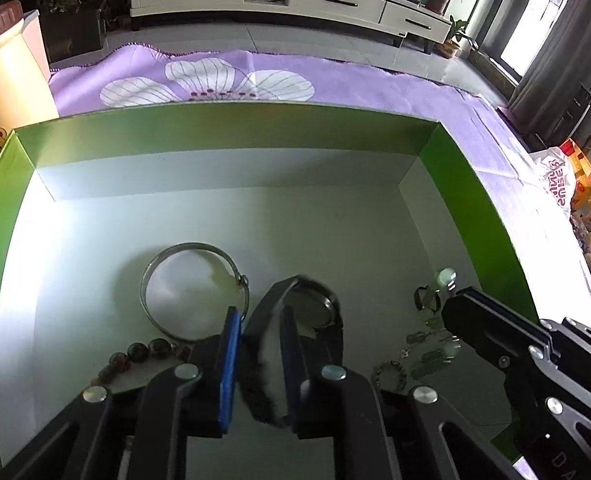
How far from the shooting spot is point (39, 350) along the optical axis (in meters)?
0.115

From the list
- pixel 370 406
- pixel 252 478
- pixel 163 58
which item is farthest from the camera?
pixel 163 58

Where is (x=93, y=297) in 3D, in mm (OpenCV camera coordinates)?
(-114, 34, 141)

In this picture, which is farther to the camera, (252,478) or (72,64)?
(72,64)

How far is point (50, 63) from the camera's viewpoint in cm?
93.2

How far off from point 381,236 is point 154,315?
158 millimetres

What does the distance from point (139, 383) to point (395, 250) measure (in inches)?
7.21

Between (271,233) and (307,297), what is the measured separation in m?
0.061

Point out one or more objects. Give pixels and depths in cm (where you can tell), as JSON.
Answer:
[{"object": "black watch", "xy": [311, 308], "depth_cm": 14.4}, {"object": "silver bangle", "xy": [194, 290]}, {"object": "brown bead bracelet", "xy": [143, 354]}]

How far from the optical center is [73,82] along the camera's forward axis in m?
0.228

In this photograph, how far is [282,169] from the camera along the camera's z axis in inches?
7.66

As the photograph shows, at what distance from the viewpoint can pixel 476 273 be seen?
166 mm

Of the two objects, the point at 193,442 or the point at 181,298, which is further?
the point at 181,298

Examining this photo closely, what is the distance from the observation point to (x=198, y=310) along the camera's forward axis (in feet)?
0.510

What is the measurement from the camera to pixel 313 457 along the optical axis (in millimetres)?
129

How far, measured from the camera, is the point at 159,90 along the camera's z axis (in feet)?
0.804

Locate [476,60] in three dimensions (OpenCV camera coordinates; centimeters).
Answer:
(170.7, -159.8, 199.2)

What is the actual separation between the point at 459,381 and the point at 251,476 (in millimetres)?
144
